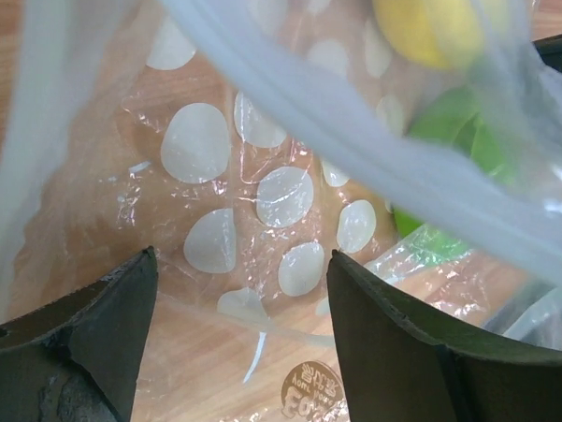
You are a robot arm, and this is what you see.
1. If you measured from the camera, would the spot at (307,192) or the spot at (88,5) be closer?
The spot at (88,5)
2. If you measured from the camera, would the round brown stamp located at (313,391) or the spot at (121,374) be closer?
The spot at (121,374)
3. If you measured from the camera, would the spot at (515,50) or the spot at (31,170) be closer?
The spot at (31,170)
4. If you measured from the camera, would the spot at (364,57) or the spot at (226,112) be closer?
The spot at (226,112)
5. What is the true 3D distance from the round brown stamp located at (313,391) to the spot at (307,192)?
Approximately 11.6 cm
